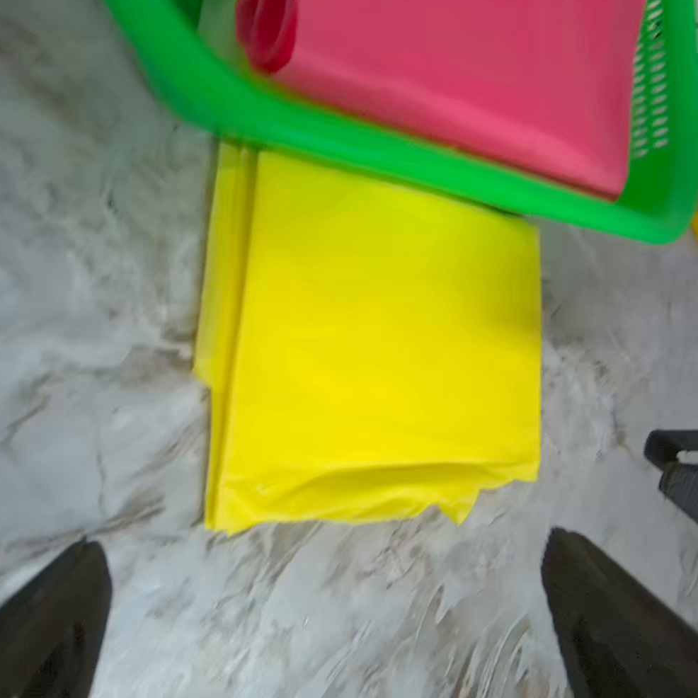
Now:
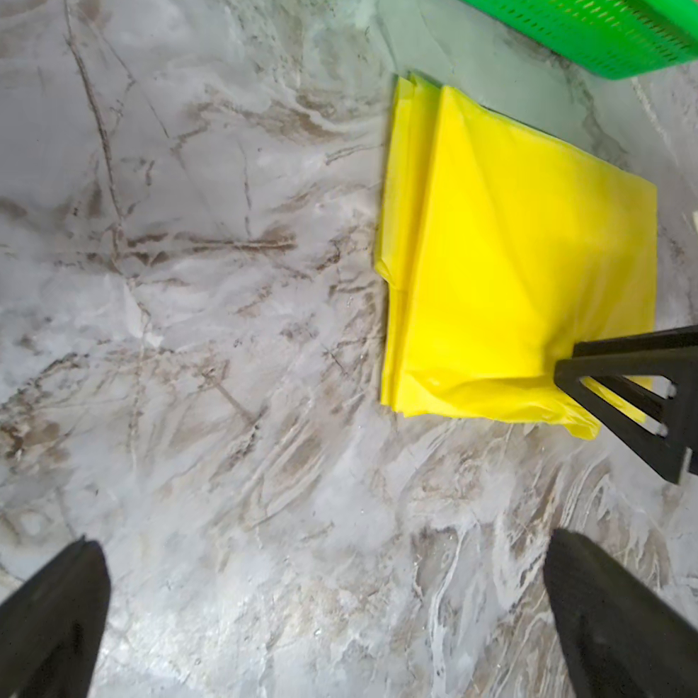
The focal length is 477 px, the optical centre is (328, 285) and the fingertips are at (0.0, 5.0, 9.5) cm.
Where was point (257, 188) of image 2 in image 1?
[113, 456]
